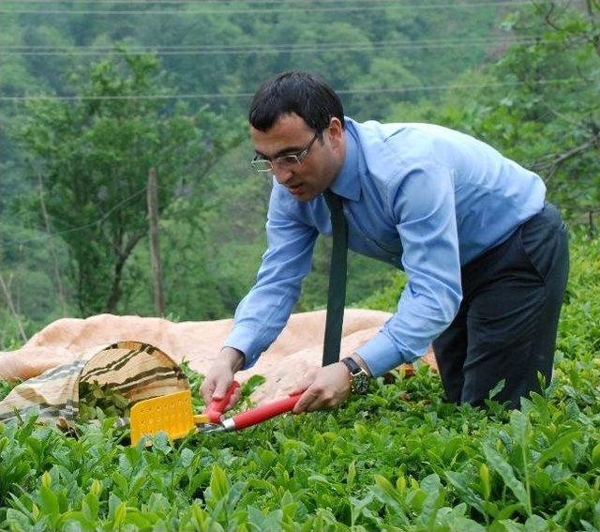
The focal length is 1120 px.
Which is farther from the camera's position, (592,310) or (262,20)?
(262,20)

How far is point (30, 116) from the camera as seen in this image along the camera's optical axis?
34562 mm

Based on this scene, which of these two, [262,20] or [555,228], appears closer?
[555,228]

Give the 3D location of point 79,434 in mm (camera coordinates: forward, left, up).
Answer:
(4090, 808, -617)

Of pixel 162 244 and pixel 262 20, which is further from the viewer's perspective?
pixel 262 20

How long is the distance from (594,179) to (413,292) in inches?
307

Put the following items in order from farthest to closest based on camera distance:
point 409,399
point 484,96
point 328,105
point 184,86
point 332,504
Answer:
point 184,86, point 484,96, point 409,399, point 328,105, point 332,504

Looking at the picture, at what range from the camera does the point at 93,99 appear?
33.9 metres

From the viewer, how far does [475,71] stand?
4359 centimetres

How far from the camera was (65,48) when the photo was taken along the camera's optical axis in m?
44.8

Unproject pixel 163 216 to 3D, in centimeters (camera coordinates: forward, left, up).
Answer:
(3447, 421, 153)

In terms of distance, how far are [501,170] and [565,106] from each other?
71.0 feet

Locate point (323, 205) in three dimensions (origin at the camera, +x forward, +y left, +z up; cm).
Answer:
(407, -9, 22)

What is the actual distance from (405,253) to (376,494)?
47.1 inches

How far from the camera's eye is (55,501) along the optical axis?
104 inches

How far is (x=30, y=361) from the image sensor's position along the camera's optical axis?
5.79 meters

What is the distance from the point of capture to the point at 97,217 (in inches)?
1329

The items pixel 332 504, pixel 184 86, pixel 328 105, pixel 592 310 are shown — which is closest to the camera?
pixel 332 504

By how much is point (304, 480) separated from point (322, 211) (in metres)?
1.36

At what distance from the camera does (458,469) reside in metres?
2.96

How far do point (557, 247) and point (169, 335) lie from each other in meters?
3.37

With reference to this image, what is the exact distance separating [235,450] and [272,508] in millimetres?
950

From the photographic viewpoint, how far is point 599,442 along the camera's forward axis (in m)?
2.86
